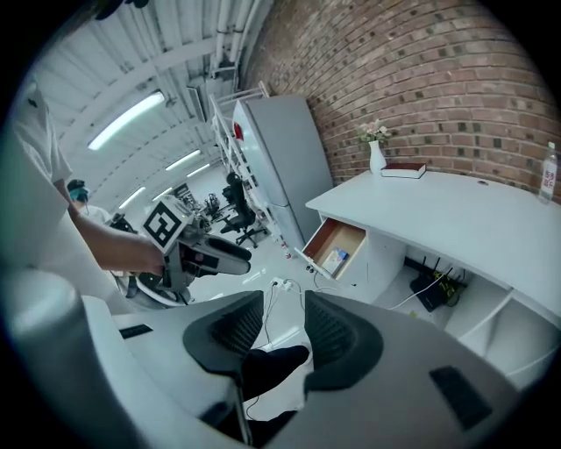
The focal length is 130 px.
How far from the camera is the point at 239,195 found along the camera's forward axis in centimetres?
221.2

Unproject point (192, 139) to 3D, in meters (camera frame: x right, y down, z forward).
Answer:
(-3.082, -2.833, 3.660)

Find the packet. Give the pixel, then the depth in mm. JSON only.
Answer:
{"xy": [335, 259], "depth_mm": 684}

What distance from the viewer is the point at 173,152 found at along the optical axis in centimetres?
362.0

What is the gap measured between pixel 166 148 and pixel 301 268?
512.5 cm

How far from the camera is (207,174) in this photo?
4.79 metres

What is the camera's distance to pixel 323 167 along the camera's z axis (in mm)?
1232

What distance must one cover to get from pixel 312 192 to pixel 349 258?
76.8 cm

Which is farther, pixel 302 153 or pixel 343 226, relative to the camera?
pixel 302 153

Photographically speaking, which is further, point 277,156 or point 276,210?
point 276,210

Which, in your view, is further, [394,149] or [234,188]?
[234,188]

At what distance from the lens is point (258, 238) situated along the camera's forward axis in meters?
2.62

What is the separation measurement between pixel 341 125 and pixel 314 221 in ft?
3.06

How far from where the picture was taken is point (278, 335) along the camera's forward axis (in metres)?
0.90

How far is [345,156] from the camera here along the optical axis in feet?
3.54

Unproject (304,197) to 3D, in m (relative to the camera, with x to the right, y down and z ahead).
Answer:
(0.221, -0.223, 1.227)

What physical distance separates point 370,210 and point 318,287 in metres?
0.97

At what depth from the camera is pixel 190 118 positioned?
8.355ft
